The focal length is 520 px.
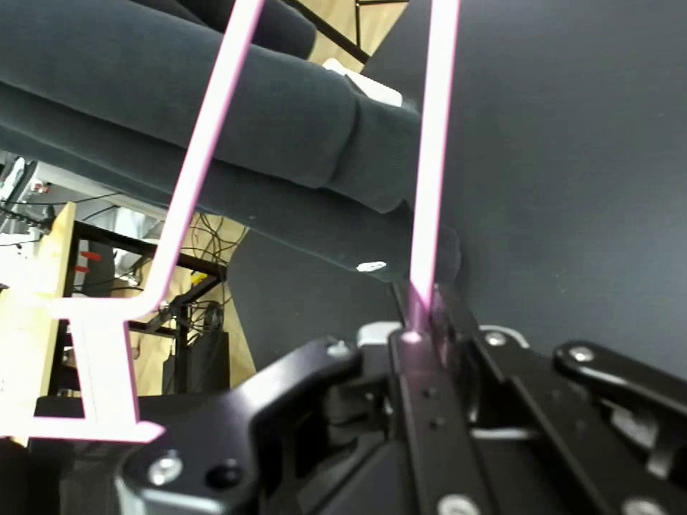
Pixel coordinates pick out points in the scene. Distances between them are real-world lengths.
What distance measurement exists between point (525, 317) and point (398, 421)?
44.3cm

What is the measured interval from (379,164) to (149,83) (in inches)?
6.01

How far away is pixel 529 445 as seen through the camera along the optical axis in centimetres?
9.4

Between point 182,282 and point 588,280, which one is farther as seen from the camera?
point 182,282

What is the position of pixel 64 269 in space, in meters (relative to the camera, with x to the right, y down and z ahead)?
(-0.904, 0.038, 1.680)

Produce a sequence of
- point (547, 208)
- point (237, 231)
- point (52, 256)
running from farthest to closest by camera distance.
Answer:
point (237, 231) → point (52, 256) → point (547, 208)

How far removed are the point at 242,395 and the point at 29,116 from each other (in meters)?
0.264

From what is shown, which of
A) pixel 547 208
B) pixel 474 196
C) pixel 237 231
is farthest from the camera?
pixel 237 231

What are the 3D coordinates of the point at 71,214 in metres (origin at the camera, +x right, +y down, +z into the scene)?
(-0.939, -0.147, 1.787)

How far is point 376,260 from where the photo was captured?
1.400ft

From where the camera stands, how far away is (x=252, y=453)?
3.53 inches

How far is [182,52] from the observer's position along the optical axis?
28.1cm

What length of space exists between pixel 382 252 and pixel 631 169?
0.779 feet

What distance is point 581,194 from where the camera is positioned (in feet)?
1.627

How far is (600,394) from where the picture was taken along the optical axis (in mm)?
115

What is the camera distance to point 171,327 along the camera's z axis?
2509 millimetres

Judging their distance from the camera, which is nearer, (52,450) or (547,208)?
(547,208)

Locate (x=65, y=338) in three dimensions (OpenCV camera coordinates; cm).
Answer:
(-86.7, 25.3, 161.4)

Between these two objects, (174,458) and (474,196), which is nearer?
(174,458)

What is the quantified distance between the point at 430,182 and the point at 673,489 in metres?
0.104

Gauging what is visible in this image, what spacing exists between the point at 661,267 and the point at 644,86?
17.1 cm

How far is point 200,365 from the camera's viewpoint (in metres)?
2.243

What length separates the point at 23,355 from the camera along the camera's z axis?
1696 mm
